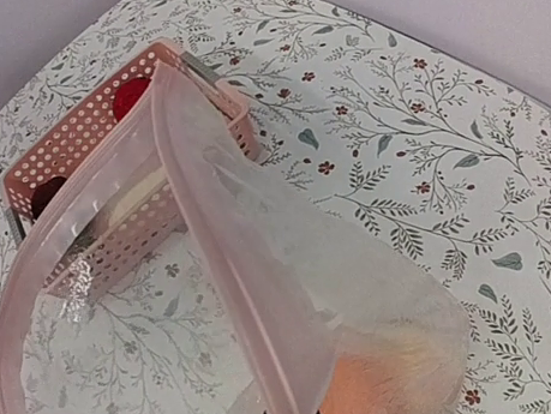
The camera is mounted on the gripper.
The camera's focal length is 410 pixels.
more distant of pixel x=478, y=156 / pixel x=53, y=100 = pixel x=53, y=100
spatial distance pixel x=298, y=63 to pixel x=162, y=24 (inches) = 11.3
direct distance pixel x=229, y=387–pixel x=433, y=54 (inches) = 18.2
depth of pixel x=183, y=41 (inches) = 23.9
pixel x=298, y=63 or pixel x=162, y=24 farther away = pixel x=162, y=24
